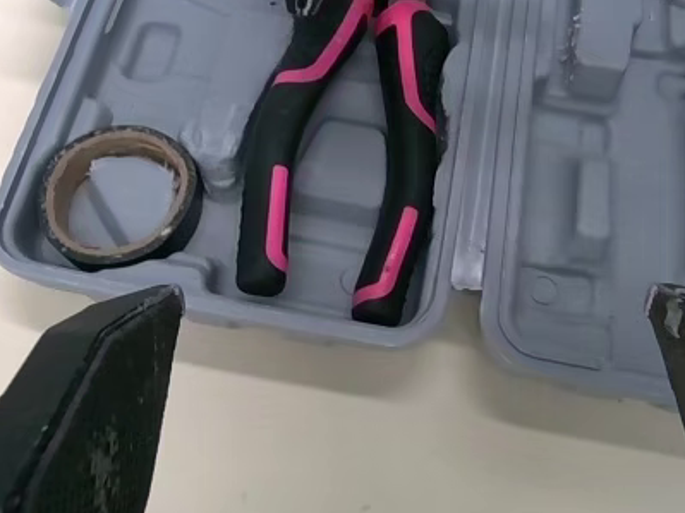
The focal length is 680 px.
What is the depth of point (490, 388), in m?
0.177
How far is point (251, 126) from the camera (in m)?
0.187
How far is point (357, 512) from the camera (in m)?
0.167
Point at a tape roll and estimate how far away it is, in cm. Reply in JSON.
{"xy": [119, 141], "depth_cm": 18.6}
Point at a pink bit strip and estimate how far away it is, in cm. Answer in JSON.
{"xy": [378, 290], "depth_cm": 16.6}
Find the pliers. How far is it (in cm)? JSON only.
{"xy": [412, 38], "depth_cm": 19.4}
